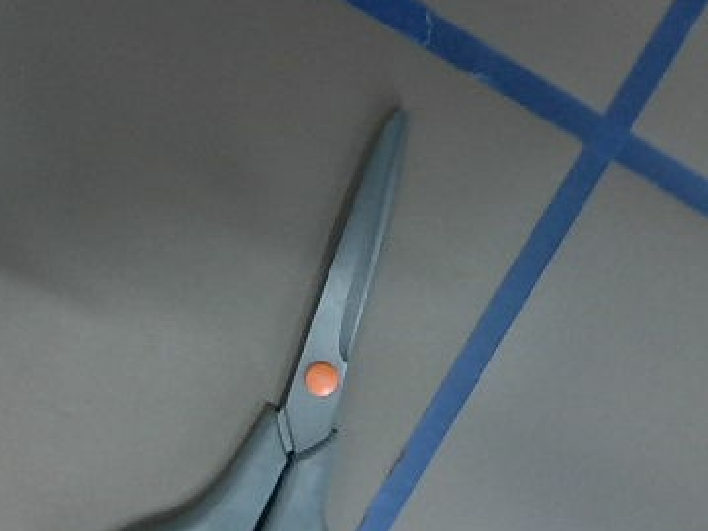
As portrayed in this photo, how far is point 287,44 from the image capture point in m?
0.249

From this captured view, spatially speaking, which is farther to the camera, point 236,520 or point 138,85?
point 236,520

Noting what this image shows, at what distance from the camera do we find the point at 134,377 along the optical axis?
26.3 cm

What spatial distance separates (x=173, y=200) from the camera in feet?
0.830

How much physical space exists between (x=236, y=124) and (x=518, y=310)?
104 millimetres

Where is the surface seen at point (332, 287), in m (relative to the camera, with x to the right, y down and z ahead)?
(-0.006, 0.006, 0.266)

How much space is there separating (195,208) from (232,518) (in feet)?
0.314

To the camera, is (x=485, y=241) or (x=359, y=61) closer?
(x=359, y=61)

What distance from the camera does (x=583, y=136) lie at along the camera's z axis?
0.273m

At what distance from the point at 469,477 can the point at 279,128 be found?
12.7 centimetres

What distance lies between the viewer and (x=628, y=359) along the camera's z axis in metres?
0.295

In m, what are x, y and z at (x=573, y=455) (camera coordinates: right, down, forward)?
(0.071, 0.061, 0.300)

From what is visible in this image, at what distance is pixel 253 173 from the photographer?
256mm

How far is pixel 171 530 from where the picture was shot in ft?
0.903

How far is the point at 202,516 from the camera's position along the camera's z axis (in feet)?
0.905

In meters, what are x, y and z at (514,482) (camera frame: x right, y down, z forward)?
(0.052, 0.070, 0.298)

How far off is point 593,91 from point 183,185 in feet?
0.404

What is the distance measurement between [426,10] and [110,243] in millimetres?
110

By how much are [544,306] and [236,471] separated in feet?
0.350

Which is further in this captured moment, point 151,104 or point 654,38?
point 654,38

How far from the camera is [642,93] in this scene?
0.273 meters
